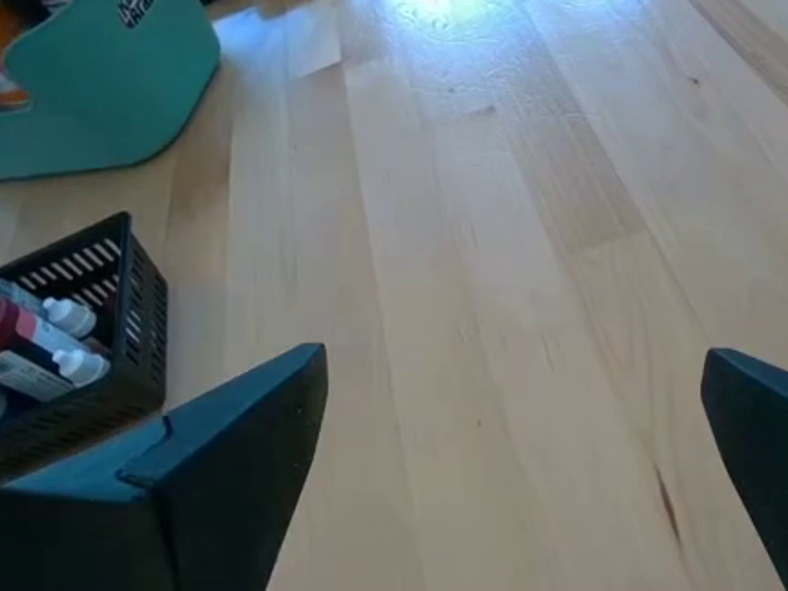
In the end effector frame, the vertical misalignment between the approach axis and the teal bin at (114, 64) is 5.0 centimeters up.
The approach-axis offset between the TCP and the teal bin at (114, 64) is 33.1 centimeters.
